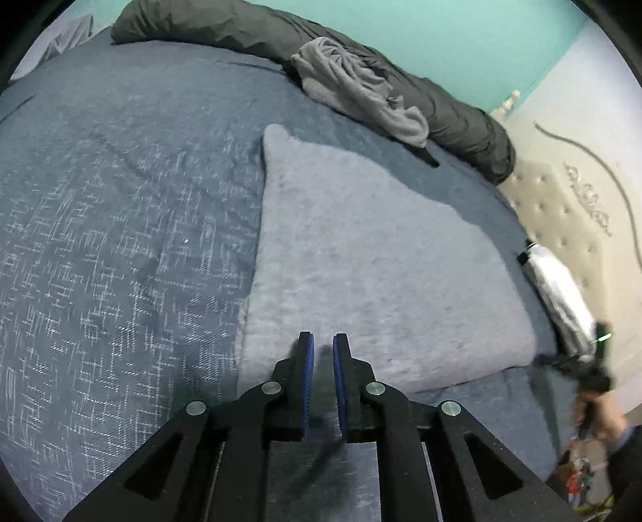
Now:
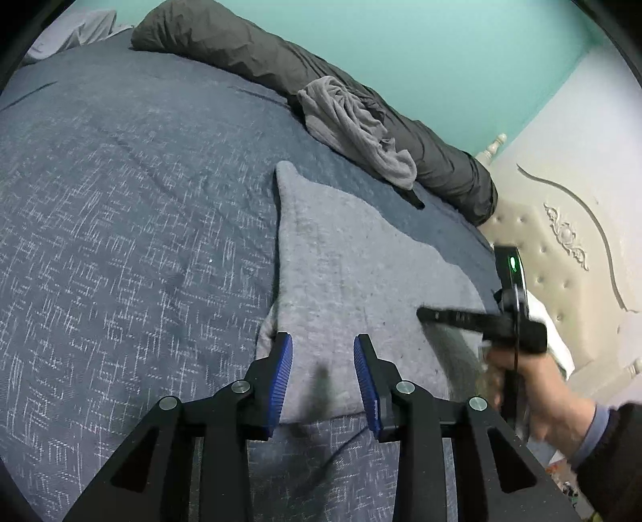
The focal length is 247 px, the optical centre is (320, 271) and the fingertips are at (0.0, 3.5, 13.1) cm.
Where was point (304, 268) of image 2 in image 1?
[285, 238]
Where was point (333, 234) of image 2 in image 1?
[326, 197]
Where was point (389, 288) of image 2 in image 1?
[394, 253]
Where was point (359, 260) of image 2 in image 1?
[359, 224]
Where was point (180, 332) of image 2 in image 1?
[154, 323]
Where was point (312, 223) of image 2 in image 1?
[298, 186]
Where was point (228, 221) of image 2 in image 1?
[208, 196]
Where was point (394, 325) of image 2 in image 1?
[398, 296]
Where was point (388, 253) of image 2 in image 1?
[395, 215]
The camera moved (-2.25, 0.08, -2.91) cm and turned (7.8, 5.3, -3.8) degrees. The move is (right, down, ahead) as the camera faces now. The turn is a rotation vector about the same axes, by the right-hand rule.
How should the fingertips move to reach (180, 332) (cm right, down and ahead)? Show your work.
Same point in image 1: (154, 323)
Lens distortion: too large to triangulate
Depth by eye ~ 13.2 cm
Right of the camera ~ -8.7 cm
Down from the camera ~ 3.8 cm
From the fingertips = (right, down, depth) - fingertips = (-8.7, 3.8, 13.2) - (0.0, 3.5, 13.1) = (-8.7, 0.3, 0.1) cm
If I closed now, would that point be between the fingertips? no
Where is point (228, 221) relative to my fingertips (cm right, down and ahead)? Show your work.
Same point in image 1: (208, 196)
Lens distortion: too large to triangulate
Depth by eye ~ 21.3 cm
Right of the camera ~ -8.5 cm
Down from the camera ~ -4.6 cm
From the fingertips = (right, down, depth) - fingertips = (-8.5, -4.6, 21.3) - (0.0, 3.5, 13.1) = (-8.5, -8.1, 8.2) cm
If I closed now, would that point be between the fingertips? no
